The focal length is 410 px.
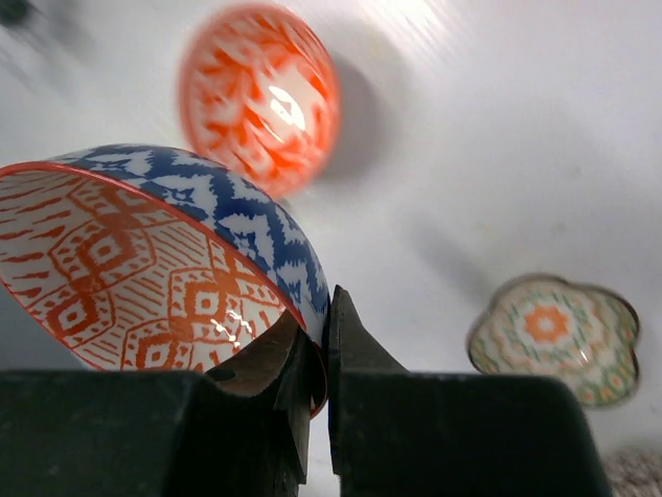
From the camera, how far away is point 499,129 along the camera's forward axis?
0.26m

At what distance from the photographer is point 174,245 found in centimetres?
16.1

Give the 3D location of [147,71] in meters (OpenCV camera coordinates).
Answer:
(-0.150, -0.145, 0.335)

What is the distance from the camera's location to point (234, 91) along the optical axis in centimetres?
28.9

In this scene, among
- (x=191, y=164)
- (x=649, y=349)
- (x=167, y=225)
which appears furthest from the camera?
(x=649, y=349)

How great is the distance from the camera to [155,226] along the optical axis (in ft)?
0.51

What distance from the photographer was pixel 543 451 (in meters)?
0.03

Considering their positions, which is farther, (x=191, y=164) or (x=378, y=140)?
(x=378, y=140)

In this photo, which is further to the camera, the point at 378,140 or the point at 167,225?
the point at 378,140

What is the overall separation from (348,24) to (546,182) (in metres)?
0.17

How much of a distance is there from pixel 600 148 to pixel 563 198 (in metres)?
0.04

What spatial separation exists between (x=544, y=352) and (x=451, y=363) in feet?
0.23

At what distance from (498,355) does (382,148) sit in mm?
167

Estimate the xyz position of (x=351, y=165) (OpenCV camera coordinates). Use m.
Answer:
(0.015, -0.061, 0.301)

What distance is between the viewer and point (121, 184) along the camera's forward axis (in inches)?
3.67

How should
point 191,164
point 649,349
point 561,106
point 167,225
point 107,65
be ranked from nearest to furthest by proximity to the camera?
point 191,164, point 167,225, point 561,106, point 649,349, point 107,65

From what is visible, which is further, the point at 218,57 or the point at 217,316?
the point at 218,57

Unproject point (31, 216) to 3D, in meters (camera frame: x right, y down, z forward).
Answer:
(-0.094, -0.010, 0.129)

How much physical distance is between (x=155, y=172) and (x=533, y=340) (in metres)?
0.28

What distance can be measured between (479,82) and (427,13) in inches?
2.14

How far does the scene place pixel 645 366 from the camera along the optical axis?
0.27 m

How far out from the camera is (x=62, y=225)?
0.456ft

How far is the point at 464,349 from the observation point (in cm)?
31.4
